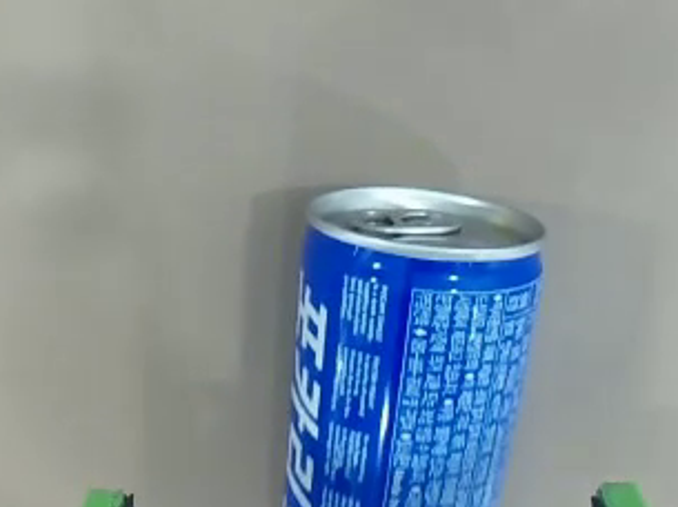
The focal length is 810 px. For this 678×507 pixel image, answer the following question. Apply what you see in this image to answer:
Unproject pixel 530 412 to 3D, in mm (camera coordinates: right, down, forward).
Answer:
(52, 43, 212)

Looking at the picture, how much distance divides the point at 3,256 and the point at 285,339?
0.260ft

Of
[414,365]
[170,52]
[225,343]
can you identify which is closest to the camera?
[414,365]

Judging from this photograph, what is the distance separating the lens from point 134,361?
0.211m

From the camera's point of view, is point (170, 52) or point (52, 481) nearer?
point (170, 52)

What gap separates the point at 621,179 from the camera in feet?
0.633

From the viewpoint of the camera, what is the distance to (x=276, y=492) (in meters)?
0.222

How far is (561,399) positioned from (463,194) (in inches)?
2.48

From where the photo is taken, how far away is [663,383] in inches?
8.20

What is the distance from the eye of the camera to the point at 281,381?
21.1 centimetres

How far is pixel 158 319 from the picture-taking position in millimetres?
207

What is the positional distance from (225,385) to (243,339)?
0.015 m

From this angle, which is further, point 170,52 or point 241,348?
point 241,348

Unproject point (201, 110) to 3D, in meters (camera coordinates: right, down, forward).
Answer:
(-0.033, -0.035, 0.192)

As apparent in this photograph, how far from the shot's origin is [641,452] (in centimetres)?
21.5

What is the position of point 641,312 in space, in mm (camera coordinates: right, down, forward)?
(80, 15, 203)

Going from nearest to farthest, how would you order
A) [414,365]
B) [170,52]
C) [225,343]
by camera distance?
1. [414,365]
2. [170,52]
3. [225,343]

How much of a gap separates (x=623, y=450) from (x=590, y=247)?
6.1cm

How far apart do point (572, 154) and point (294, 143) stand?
6.8 centimetres

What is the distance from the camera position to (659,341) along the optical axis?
205mm

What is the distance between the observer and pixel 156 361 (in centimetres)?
21.1

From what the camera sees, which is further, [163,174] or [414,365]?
[163,174]

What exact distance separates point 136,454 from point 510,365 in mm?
114
